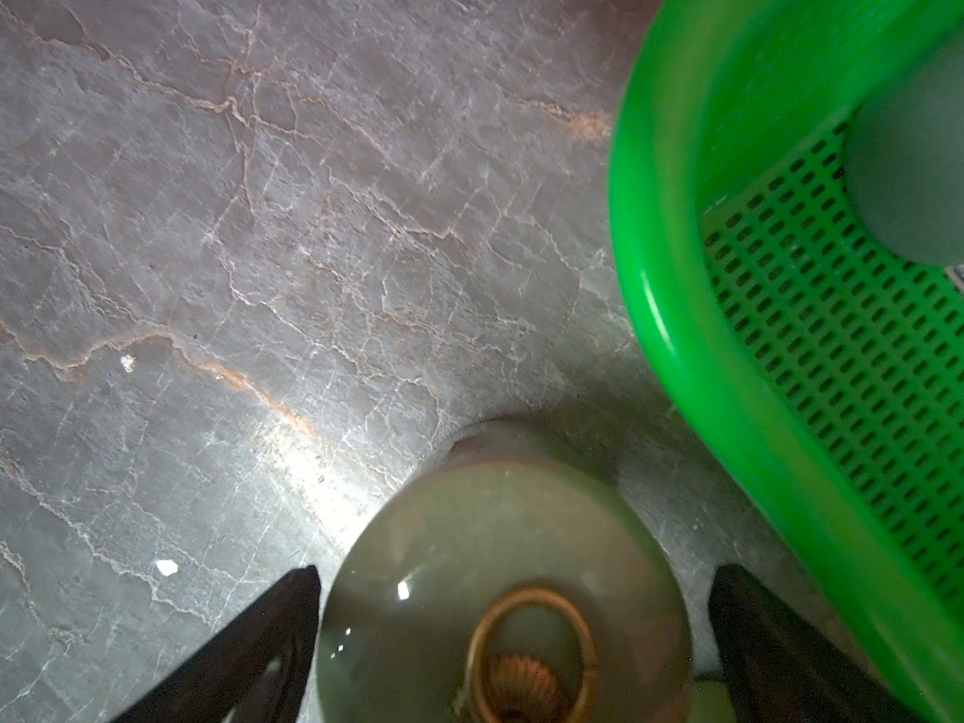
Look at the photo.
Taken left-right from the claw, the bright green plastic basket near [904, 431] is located 0.163 metres to the right.
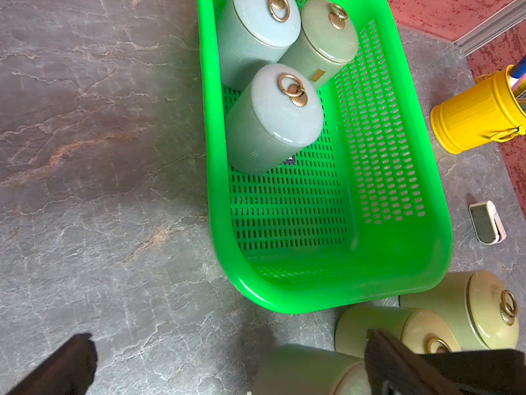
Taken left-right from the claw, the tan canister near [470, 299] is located 0.255 metres to the right.
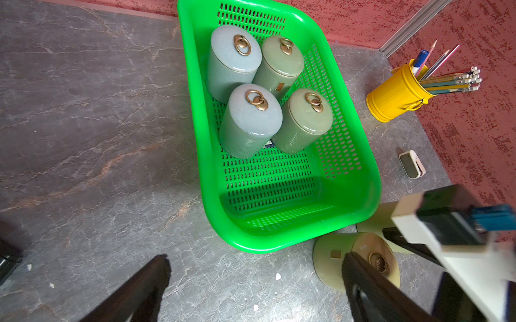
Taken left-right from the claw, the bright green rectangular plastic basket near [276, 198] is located 0.037 metres to the right.
